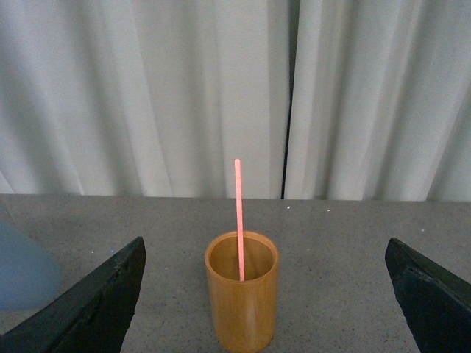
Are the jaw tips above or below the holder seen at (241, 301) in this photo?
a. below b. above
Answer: b
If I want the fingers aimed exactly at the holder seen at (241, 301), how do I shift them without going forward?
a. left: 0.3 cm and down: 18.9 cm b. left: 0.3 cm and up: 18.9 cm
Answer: a
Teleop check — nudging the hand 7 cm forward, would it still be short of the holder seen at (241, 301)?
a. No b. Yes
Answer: b
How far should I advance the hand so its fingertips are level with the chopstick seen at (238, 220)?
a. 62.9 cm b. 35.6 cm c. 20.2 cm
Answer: c
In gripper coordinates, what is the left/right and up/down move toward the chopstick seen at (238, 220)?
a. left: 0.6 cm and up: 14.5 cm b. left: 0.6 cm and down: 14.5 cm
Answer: b
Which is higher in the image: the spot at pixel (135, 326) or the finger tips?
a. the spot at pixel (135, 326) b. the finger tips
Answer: b
